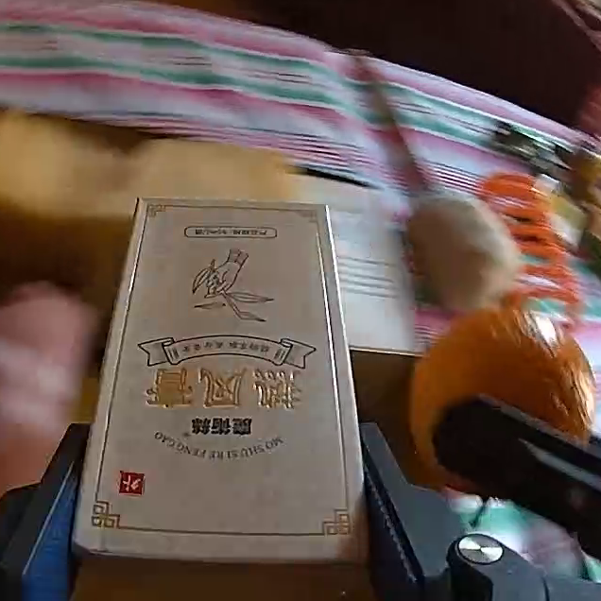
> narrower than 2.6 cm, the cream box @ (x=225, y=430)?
no
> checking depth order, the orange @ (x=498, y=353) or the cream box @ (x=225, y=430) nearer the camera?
the cream box
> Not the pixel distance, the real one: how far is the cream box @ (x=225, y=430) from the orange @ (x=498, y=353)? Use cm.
7.4 cm
